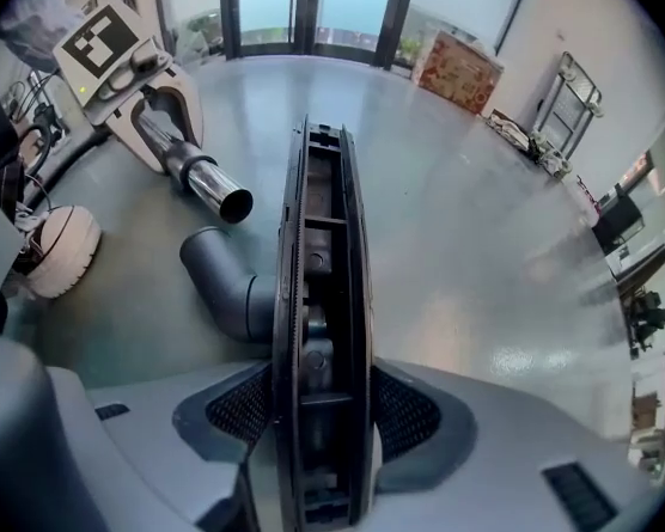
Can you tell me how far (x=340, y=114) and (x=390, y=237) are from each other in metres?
0.313

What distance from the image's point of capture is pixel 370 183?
201 millimetres

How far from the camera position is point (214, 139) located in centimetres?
21.3

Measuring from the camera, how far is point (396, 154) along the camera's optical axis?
0.250 metres

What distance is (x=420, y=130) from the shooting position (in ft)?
1.110

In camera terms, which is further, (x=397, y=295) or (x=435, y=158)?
(x=435, y=158)

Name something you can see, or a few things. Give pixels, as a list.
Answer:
- nozzle (325, 237)

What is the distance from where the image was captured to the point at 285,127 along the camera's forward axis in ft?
0.811

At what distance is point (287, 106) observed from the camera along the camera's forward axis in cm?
29.8

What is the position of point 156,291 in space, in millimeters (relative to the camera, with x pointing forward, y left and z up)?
(117, 153, -21)

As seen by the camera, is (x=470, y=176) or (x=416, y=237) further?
(x=470, y=176)

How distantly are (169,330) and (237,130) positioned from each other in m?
0.298

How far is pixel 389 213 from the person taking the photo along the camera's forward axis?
0.182 m

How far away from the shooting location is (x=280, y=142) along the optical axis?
22.1 cm

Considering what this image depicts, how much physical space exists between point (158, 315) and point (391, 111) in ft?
1.922

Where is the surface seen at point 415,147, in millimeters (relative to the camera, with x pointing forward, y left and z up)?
(281, -152, 214)

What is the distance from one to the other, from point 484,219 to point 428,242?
13.4cm

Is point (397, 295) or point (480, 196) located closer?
point (397, 295)
